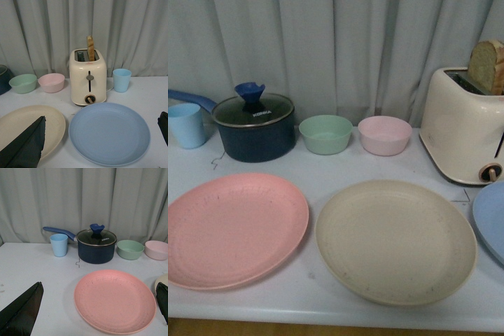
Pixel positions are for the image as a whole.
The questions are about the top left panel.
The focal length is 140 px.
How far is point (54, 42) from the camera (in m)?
0.599
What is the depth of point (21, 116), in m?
0.469
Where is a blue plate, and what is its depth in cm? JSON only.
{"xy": [109, 136], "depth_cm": 39.9}
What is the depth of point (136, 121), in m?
0.435
